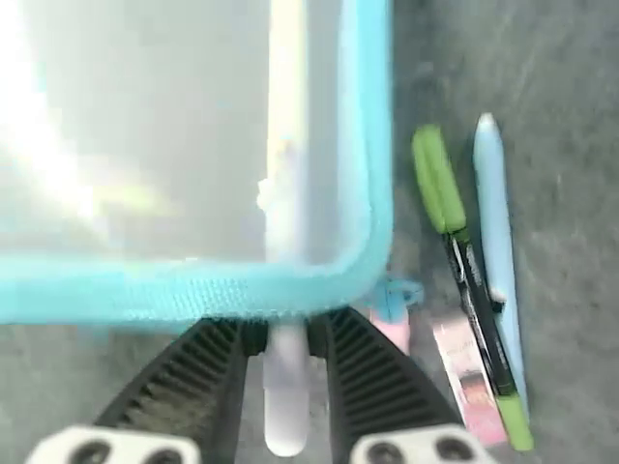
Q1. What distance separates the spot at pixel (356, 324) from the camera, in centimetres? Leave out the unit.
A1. 11.1

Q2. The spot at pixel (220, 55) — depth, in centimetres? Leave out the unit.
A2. 17.7

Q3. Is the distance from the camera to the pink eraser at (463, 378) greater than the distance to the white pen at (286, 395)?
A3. Yes.

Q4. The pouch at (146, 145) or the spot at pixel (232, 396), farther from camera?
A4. pouch at (146, 145)

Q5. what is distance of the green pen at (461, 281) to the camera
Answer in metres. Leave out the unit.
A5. 0.184

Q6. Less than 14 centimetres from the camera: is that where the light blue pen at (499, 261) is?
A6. No.

